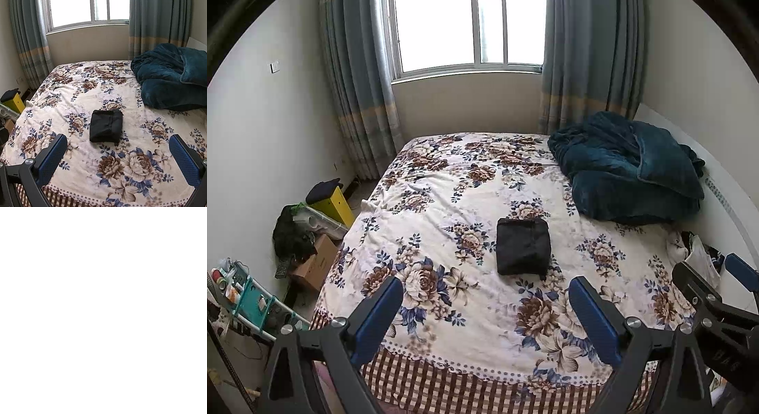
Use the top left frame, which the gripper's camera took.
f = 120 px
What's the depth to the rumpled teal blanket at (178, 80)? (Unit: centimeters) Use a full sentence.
The range from the camera to the rumpled teal blanket at (178, 80) is 75.2 centimeters.

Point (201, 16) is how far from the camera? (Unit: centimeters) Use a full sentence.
Point (201, 16) appears at a camera distance of 83.9 centimeters.

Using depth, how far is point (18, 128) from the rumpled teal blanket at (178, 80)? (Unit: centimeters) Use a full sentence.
As the crow flies, point (18, 128) to the rumpled teal blanket at (178, 80) is 136.0 centimeters.

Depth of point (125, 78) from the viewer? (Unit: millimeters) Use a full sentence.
Point (125, 78) lies at roughly 1239 millimeters from the camera.

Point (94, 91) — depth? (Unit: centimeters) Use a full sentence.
The camera is separated from point (94, 91) by 114.2 centimeters.

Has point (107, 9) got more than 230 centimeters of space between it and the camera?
no

